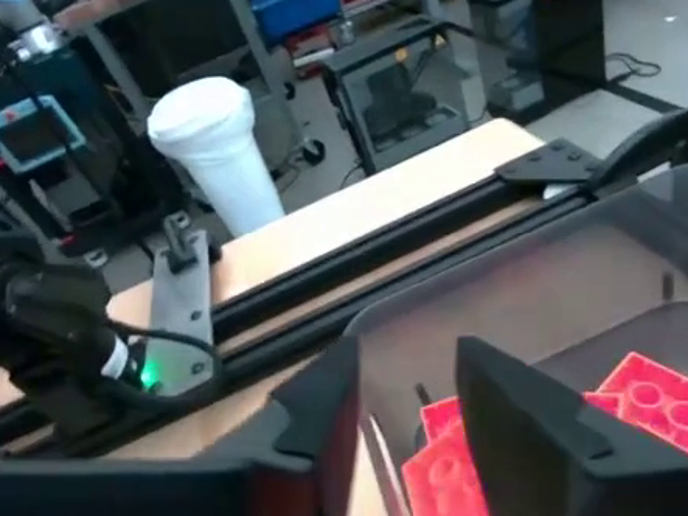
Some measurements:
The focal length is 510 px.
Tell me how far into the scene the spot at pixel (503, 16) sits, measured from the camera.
1866 mm

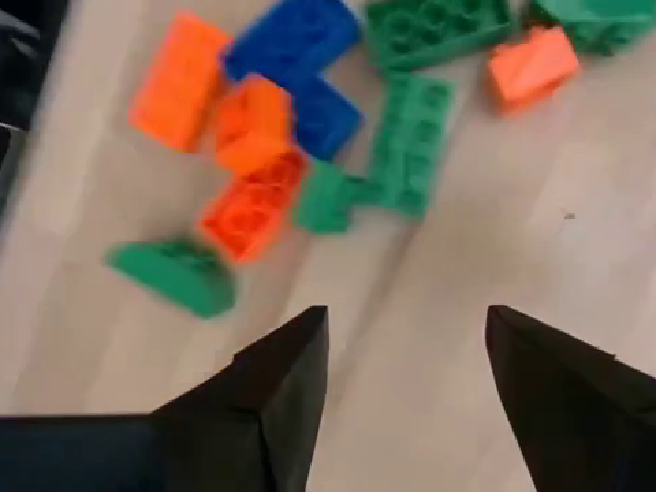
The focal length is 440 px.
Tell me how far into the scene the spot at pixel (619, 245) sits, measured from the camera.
205 mm

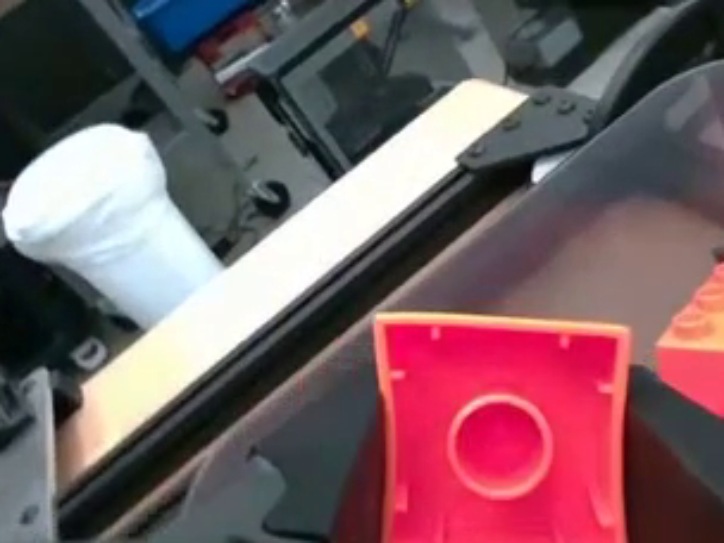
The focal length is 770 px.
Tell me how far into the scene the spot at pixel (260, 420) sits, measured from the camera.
209 mm

